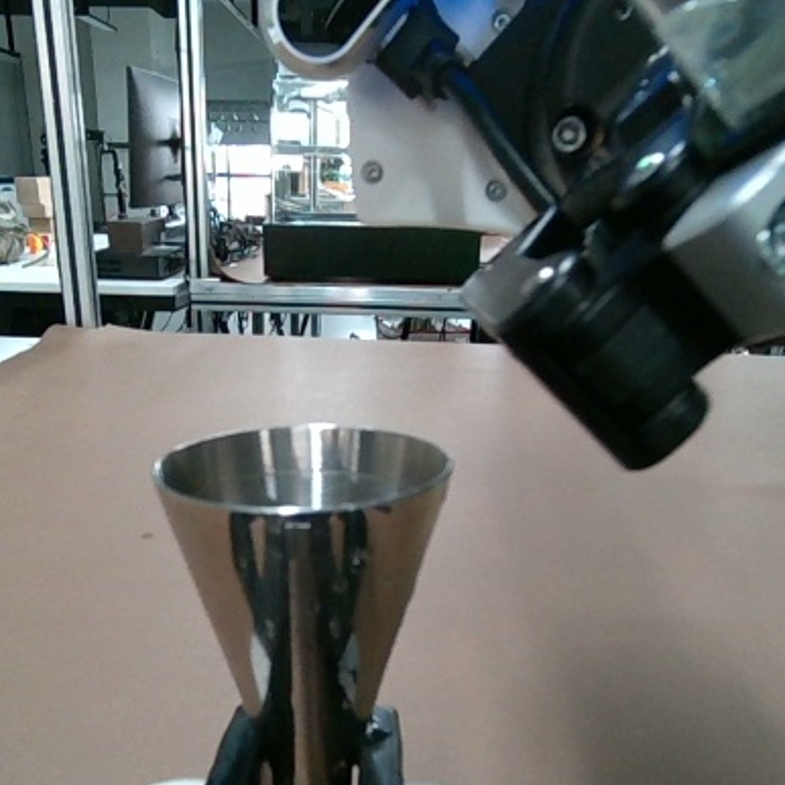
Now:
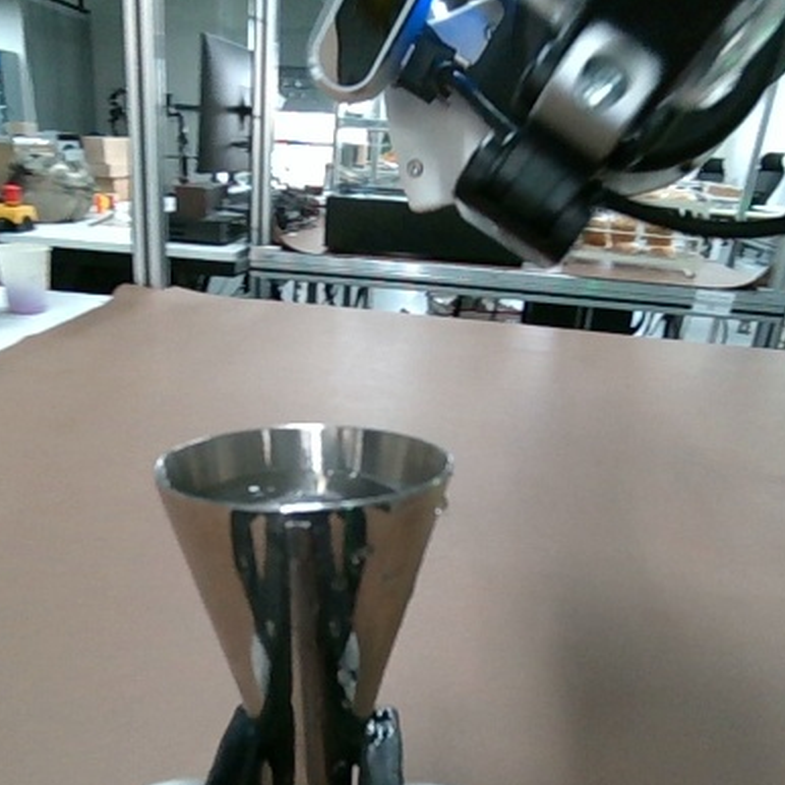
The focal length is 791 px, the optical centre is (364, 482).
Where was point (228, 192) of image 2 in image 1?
[166, 226]
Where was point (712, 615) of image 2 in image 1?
[688, 642]
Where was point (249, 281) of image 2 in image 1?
[191, 315]
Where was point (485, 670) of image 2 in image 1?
[446, 727]
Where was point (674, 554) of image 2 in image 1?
[642, 577]
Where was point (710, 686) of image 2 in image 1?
[694, 725]
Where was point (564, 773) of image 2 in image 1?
out of view
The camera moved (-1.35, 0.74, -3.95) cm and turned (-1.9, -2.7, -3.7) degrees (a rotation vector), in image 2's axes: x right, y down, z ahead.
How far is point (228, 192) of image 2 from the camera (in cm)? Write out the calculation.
Match in image 1: (166, 226)
Lens distortion: small
Corrected for the turn = (166, 226) rotated by (1.9, 2.7, 3.7) degrees = (221, 188)
Parallax in x = 221 - 228 = -7 px, too small to triangulate
Depth ~ 201.1 cm
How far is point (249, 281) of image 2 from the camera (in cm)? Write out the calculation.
Match in image 1: (191, 315)
Lens distortion: small
Corrected for the turn = (191, 315) rotated by (1.9, 2.7, 3.7) degrees = (240, 279)
Parallax in x = 240 - 249 = -9 px, too small to triangulate
Depth ~ 178.4 cm
